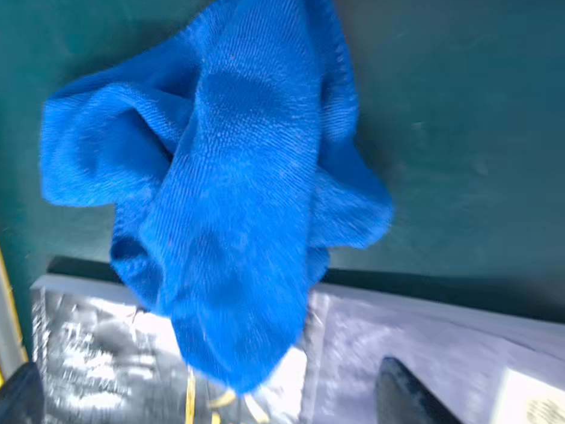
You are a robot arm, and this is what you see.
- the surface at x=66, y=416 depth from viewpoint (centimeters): 21.8
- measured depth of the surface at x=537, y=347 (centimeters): 20.6
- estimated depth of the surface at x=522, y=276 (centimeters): 21.2
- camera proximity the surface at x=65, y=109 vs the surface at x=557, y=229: surface at x=65, y=109
